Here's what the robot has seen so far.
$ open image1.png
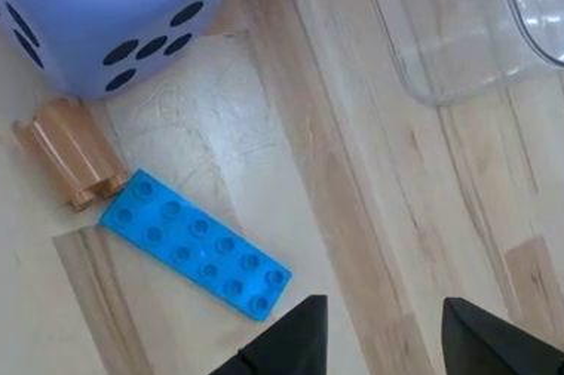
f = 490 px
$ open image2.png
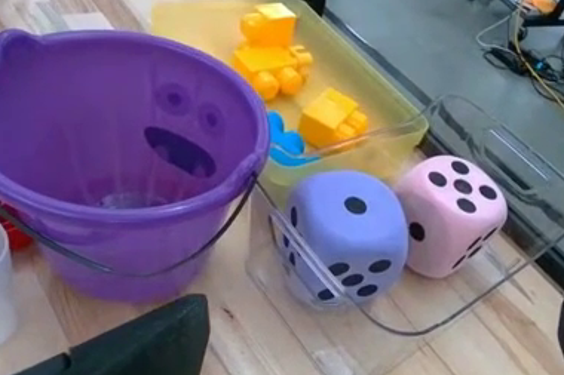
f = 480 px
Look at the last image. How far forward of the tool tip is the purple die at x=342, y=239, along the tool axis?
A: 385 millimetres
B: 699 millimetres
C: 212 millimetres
C
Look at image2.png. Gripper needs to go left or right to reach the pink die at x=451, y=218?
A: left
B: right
B
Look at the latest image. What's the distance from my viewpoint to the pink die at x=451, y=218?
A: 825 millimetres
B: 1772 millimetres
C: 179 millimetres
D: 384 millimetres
D
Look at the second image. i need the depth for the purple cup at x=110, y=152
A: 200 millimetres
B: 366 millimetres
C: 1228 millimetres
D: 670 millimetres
B
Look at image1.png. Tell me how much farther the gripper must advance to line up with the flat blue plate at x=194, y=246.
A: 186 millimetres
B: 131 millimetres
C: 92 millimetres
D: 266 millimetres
B
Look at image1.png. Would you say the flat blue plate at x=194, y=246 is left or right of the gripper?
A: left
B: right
A
